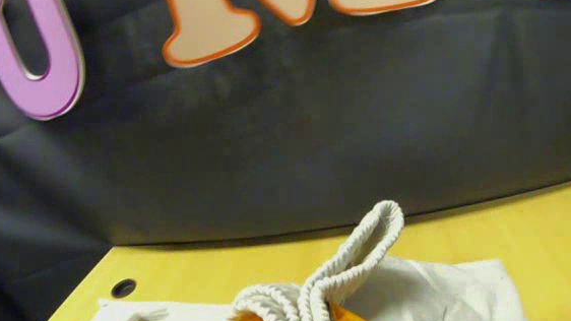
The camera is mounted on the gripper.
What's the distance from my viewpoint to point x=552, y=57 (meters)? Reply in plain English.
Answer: The camera sees point x=552, y=57 at a depth of 0.327 meters.
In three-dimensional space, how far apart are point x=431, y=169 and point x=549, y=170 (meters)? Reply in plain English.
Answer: From point x=431, y=169 to point x=549, y=170 it is 0.221 meters.
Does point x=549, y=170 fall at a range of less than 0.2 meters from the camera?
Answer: nope
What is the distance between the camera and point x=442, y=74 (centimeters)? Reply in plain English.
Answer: From where the picture was taken, point x=442, y=74 is about 36.6 centimeters away.
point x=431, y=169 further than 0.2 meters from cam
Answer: yep
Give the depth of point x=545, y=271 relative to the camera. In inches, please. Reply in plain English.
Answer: Relative to the camera, point x=545, y=271 sits at a depth of 11.4 inches.
